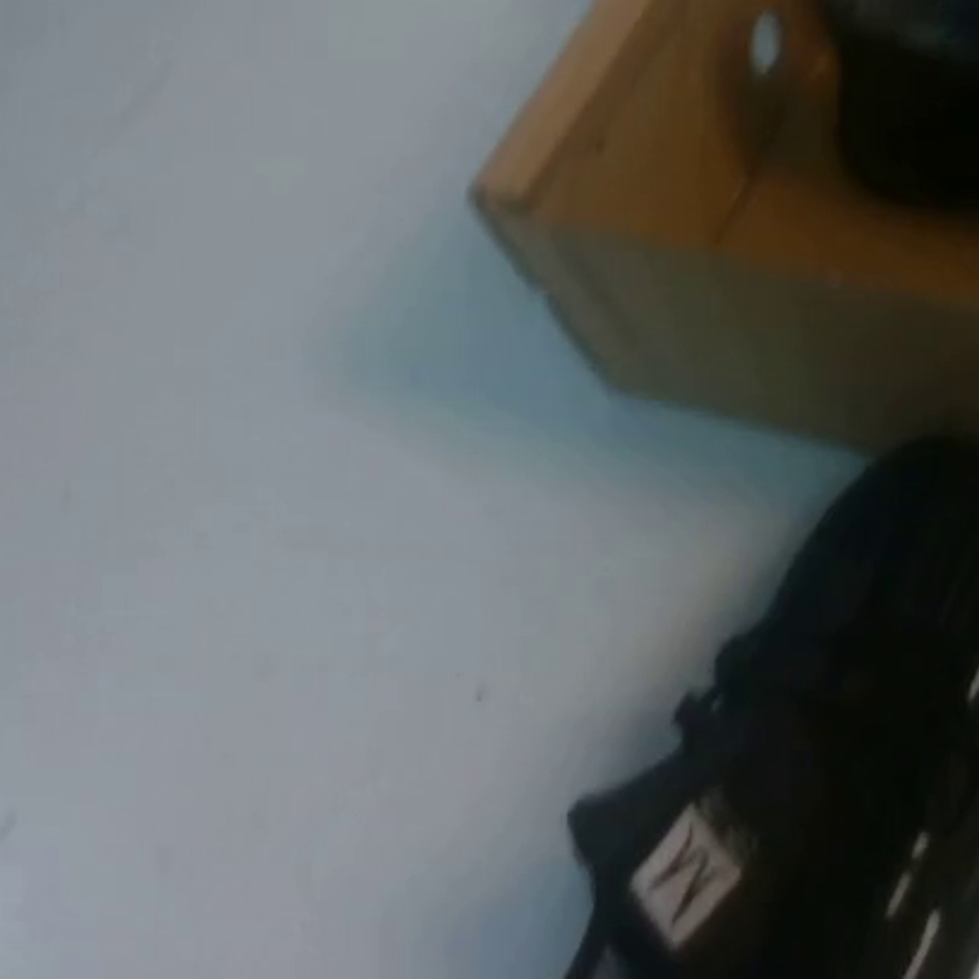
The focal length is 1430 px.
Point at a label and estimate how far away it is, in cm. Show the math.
Pixel: (692, 870)
Edge pixels: (647, 914), (721, 840)
Size in pixels = sqrt((721 - 647)**2 + (914 - 840)**2) = 105 px
Real size ~ 2.7 cm
Distance = focal length * real size / size in pixels = 1430 * 2.7 / 105 = 36.8 cm
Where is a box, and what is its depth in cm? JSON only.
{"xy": [666, 187], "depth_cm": 54.2}
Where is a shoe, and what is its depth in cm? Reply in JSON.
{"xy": [867, 788], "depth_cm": 38.9}
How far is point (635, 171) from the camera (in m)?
0.522
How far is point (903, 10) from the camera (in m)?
0.499
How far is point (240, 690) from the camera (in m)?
0.542
